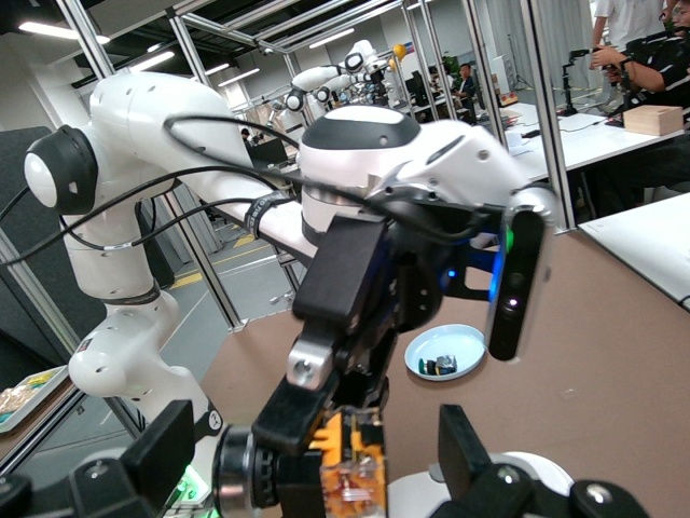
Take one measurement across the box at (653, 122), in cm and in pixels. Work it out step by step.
Actual size ~ 12.8 cm
Opposite edges: (653, 106), (653, 135)
Apparent size = 135 - 106 = 29 px
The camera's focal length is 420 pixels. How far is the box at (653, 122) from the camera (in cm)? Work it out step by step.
Distance = focal length * actual size / apparent size = 420 * 12.8 / 29 = 185.4 cm
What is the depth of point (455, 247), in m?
0.276
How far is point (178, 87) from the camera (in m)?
0.452
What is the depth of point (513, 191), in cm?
26.2
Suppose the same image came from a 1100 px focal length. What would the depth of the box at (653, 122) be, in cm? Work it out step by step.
Distance = focal length * actual size / apparent size = 1100 * 12.8 / 29 = 485.5 cm
